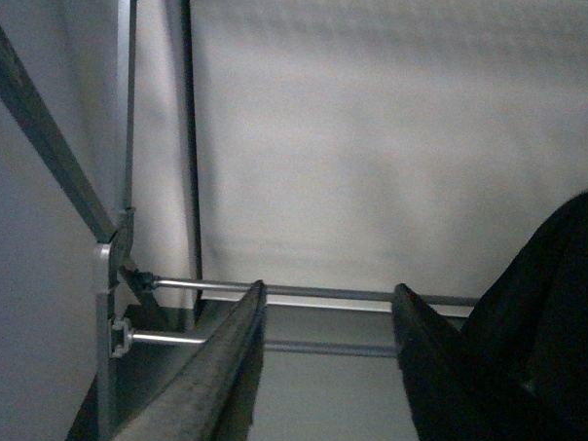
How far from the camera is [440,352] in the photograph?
74 millimetres

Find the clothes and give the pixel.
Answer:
(552, 304)

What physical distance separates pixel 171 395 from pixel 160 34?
3.414ft

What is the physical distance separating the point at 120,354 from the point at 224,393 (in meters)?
0.890

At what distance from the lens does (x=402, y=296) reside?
99mm

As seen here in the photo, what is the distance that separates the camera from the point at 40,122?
502mm

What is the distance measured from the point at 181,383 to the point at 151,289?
0.987 meters

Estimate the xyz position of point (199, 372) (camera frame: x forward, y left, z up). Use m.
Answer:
(0.068, 0.017, -0.027)

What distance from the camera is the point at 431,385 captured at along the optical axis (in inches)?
3.06

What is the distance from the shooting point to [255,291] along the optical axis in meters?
0.093

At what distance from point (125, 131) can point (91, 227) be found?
0.702 ft

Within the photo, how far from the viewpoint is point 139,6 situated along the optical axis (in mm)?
894

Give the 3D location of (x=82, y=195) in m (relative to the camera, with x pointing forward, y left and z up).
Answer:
(0.639, 0.352, 0.042)

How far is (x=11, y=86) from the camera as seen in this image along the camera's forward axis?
44.1 cm

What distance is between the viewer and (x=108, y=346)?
81.4cm
